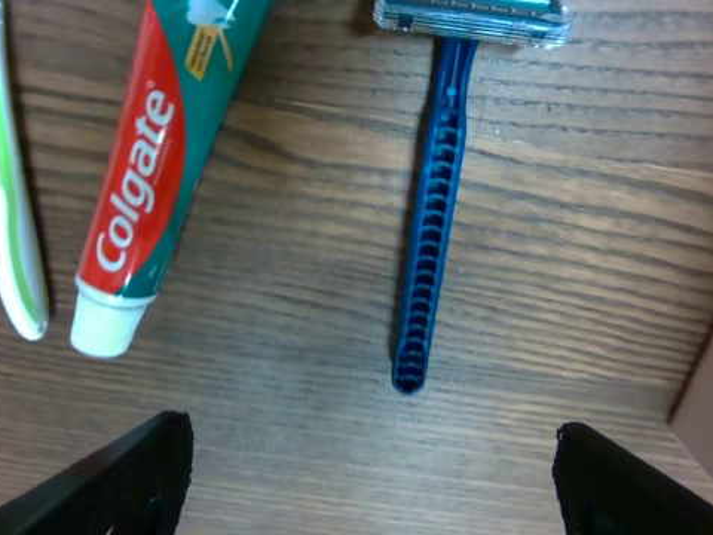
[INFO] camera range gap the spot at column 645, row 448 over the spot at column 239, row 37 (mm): 58
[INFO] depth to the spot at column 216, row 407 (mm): 169
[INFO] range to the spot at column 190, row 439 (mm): 99
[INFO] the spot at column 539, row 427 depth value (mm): 171
